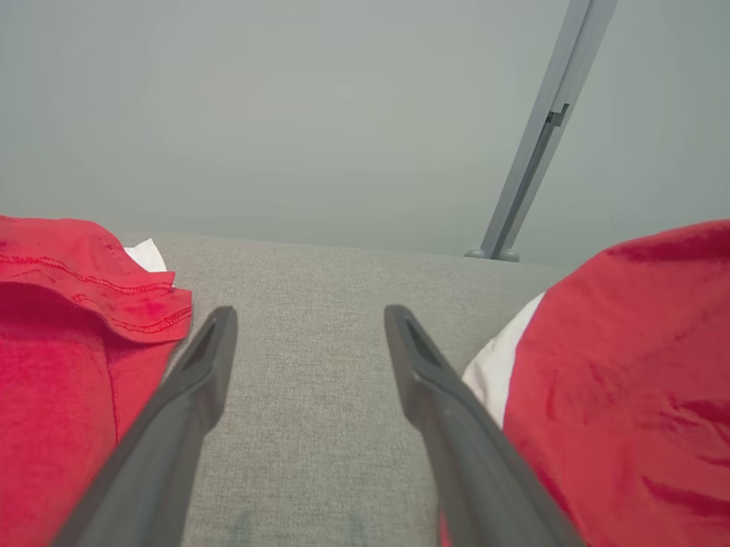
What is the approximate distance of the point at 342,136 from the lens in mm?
605

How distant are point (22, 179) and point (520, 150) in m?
0.84

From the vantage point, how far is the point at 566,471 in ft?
0.63

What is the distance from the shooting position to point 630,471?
0.638 ft

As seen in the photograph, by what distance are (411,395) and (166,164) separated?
640 mm

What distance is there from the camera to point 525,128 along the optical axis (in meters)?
0.64

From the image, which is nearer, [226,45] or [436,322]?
[436,322]

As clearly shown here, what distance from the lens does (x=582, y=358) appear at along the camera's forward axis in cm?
22.9

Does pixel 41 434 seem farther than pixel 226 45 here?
No

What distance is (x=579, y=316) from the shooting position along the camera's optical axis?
246 millimetres

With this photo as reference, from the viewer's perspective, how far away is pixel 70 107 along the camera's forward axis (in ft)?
1.71

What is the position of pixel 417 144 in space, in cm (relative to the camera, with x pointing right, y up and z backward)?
(8.3, 20.8, -62.7)

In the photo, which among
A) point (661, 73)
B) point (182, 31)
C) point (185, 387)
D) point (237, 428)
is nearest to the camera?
point (185, 387)

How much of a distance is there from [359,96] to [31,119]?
514mm

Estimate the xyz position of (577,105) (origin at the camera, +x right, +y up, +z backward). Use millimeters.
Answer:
(336, 266, -637)

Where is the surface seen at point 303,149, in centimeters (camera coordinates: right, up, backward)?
(-10.0, 20.2, -60.7)

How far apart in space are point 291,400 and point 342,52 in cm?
52.0

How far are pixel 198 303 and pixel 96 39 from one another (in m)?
0.49

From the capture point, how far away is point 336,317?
278 mm

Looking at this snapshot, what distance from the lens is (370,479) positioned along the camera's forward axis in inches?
6.94

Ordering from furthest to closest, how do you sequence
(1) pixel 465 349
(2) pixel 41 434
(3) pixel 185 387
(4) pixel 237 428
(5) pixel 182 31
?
(5) pixel 182 31, (1) pixel 465 349, (4) pixel 237 428, (2) pixel 41 434, (3) pixel 185 387

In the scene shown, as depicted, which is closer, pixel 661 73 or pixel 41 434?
pixel 41 434

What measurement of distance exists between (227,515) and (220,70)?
57.8 cm
